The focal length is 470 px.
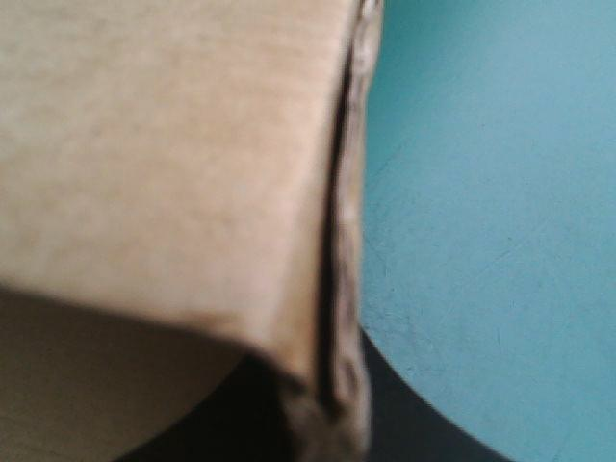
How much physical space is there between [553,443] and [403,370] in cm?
6.9

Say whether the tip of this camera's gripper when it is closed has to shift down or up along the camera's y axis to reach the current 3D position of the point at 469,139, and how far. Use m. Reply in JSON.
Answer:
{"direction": "up", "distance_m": 0.074}

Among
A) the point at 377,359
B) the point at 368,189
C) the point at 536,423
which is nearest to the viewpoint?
the point at 377,359

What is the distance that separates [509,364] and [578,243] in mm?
79

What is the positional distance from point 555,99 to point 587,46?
0.187ft

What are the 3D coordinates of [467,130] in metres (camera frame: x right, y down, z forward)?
(0.096, -0.047, 0.287)

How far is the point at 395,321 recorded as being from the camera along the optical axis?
0.754 feet

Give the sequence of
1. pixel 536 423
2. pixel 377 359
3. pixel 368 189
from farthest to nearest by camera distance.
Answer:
pixel 368 189 → pixel 536 423 → pixel 377 359

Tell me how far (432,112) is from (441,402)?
167mm

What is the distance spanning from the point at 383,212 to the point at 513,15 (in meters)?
0.187

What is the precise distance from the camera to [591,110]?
29.6 centimetres

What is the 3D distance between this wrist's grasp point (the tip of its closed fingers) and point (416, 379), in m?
0.116

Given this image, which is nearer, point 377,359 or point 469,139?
point 377,359

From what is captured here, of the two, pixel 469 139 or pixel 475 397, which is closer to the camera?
pixel 475 397

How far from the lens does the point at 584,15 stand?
0.337 m

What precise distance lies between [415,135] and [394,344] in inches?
4.94

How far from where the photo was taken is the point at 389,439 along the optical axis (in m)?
0.065

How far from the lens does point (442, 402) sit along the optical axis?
213 millimetres

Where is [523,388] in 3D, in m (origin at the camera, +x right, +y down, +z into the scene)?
(0.098, 0.081, 0.217)

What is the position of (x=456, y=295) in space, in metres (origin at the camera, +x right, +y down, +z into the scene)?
(0.074, 0.043, 0.237)

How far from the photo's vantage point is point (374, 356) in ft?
0.302

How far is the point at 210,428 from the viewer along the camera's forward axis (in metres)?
0.067

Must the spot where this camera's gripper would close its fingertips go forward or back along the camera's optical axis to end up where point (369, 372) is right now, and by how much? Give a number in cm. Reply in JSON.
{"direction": "back", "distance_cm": 3.4}

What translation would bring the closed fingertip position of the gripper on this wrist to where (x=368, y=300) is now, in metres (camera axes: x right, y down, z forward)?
(0.029, 0.013, 0.112)

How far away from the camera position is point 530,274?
0.799 ft

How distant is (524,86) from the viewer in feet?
0.999

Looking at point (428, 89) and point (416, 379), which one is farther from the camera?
point (428, 89)
